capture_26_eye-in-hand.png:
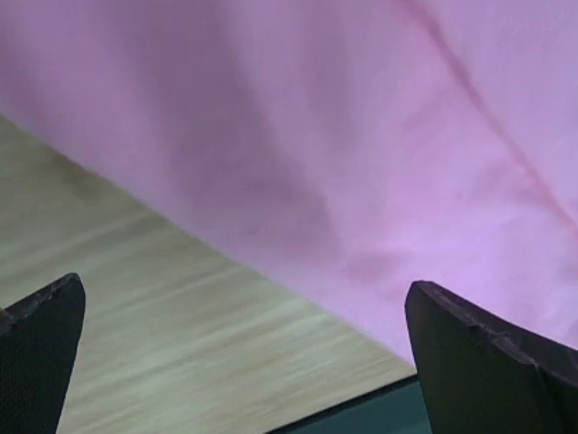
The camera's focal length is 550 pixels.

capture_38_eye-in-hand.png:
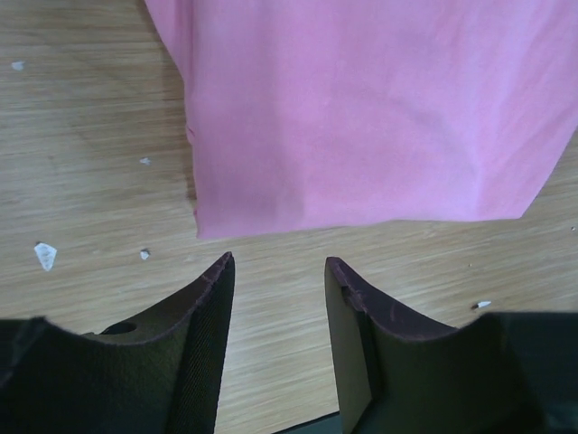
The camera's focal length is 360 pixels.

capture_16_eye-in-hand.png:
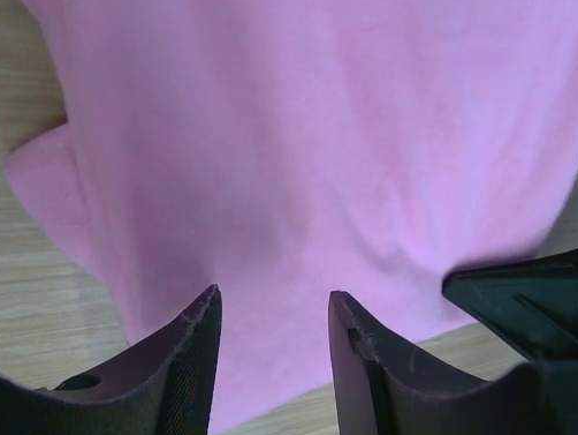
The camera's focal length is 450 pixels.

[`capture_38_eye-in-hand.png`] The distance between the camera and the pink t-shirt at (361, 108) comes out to 163 mm.
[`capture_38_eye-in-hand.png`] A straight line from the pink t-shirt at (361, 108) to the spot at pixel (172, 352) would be 137 mm long.
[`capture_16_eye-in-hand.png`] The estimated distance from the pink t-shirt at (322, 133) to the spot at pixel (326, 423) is 190 mm.
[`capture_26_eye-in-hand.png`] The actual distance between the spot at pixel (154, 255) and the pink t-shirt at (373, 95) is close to 85 mm.
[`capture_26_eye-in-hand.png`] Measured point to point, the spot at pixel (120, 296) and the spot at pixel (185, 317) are 25 mm apart.
